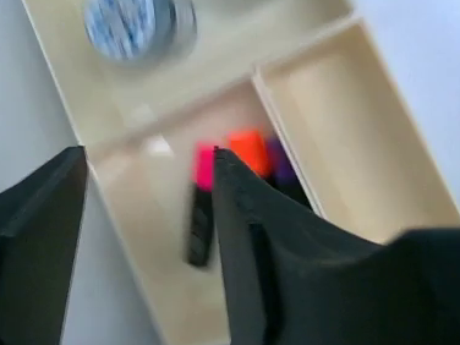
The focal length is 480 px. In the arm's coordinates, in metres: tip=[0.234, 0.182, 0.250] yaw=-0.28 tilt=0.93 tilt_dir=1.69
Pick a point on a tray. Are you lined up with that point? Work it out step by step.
Tray: at (346, 114)
Spot straight below the gripper: (285, 119)
Gap right in the image ≈ 0.029 m
Gap up in the image ≈ -0.001 m
Image right, in the arm's axes = (cos(yaw), sin(yaw)) = (cos(-0.28), sin(-0.28)) = (0.961, -0.276)
Image up, in the arm's axes = (-sin(yaw), cos(yaw)) = (0.276, 0.961)
Move = gap right × image right + gap up × image up = 0.029 × (0.961, -0.276) + (-0.001) × (0.276, 0.961) = (0.028, -0.009) m
Goal = tip + move = (0.234, 0.182) + (0.028, -0.009) = (0.262, 0.173) m
Distance to move = √(0.028² + (-0.009)²) = 0.029 m
Lined up (within 0.02 m)? 0.029 ≥ 0.02, so no
